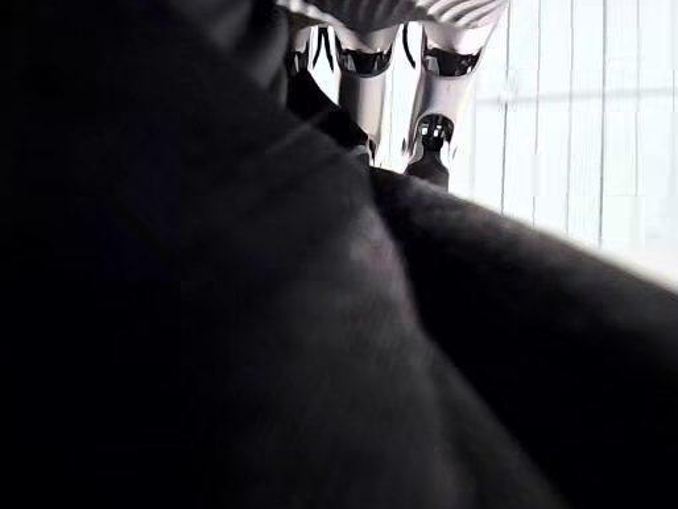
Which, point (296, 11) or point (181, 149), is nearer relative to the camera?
point (181, 149)

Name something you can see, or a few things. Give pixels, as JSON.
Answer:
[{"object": "black garment", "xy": [257, 364]}]

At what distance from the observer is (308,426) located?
3.7 cm

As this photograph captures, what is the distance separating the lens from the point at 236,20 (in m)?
0.07

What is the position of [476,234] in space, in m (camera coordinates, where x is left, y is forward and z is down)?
(-0.020, 0.061, -0.003)

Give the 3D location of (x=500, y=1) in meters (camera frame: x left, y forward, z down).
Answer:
(-0.041, 0.110, -0.063)

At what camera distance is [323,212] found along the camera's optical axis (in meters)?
0.05

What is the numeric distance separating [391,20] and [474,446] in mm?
100

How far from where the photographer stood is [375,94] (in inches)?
5.24

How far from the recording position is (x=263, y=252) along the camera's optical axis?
4.6cm

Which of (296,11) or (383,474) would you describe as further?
(296,11)

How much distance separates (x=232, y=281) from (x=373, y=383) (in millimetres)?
18

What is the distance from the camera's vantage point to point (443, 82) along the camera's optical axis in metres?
0.15

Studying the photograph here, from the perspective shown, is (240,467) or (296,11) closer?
(240,467)

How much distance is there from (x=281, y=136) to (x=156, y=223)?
0.80 inches

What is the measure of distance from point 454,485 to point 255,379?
0.02m

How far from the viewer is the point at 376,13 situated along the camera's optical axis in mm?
104

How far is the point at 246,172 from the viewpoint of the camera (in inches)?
1.96
